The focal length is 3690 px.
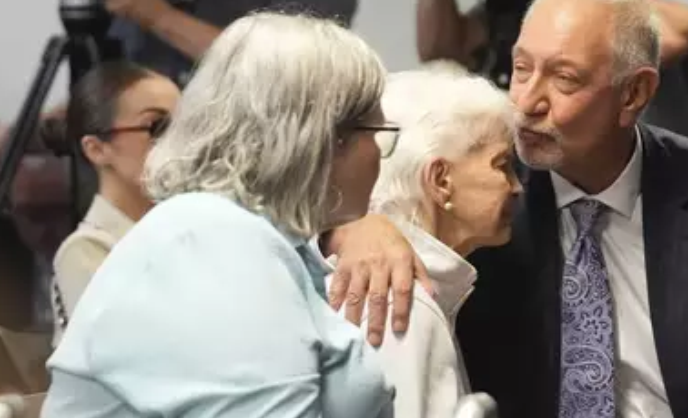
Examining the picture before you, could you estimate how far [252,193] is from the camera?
4.02 meters

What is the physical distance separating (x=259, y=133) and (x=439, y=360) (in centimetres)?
101

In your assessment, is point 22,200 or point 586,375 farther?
point 22,200

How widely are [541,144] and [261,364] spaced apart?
1.84 meters

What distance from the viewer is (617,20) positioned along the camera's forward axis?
18.3 ft

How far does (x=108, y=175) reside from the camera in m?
8.30

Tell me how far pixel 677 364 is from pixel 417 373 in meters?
0.67

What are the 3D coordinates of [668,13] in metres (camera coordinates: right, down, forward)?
(0.75, -0.45, 8.52)

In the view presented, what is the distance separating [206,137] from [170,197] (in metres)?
0.08

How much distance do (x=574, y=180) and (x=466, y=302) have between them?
0.89ft

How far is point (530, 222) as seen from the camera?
5732 millimetres

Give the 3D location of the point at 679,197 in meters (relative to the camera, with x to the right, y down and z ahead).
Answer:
(0.51, -0.02, 5.55)

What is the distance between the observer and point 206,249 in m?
3.81

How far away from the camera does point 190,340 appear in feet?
12.2

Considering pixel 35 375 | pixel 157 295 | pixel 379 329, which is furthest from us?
pixel 35 375

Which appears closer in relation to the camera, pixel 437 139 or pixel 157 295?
pixel 157 295

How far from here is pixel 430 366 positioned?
195 inches

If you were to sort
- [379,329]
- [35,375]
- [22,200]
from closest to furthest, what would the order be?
1. [379,329]
2. [35,375]
3. [22,200]

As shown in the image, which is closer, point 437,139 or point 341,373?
point 341,373

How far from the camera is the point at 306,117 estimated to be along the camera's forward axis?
4.08 meters

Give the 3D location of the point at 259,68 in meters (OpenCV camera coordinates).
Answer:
(-0.09, -0.16, 4.06)

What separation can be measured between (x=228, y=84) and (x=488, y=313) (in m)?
1.72

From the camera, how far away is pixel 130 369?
3.76m
